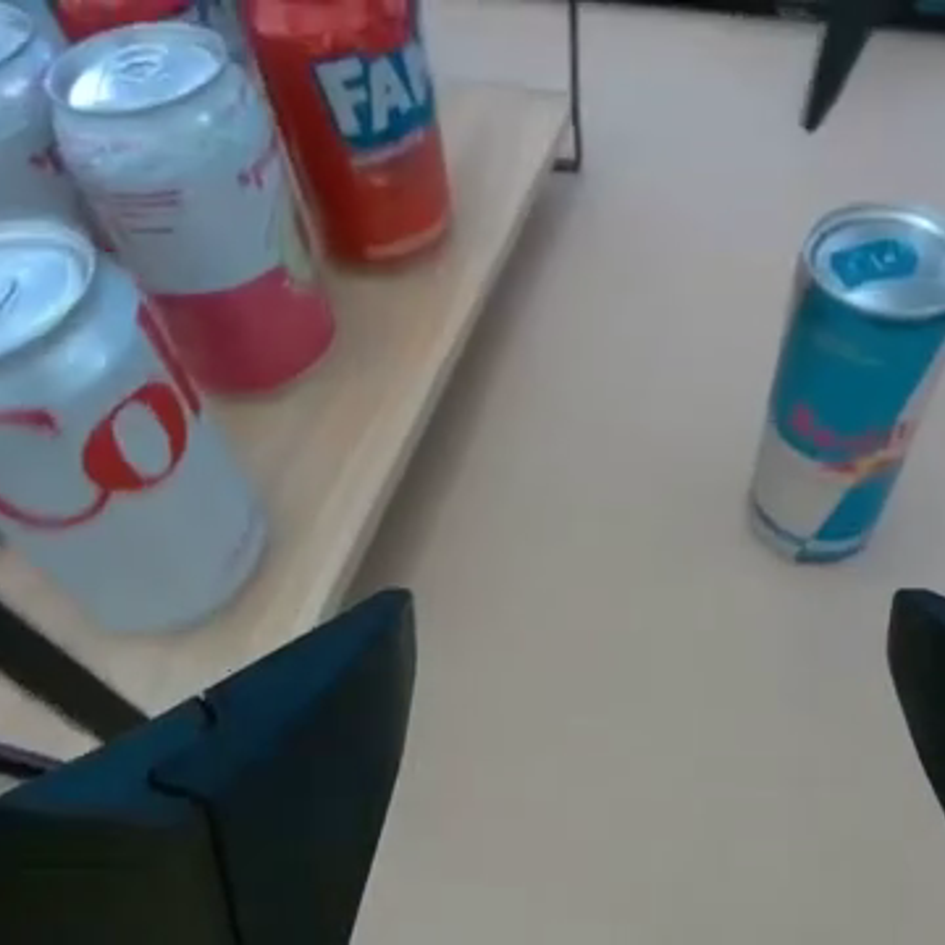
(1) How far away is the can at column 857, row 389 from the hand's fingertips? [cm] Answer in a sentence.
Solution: It's 18.0 cm.
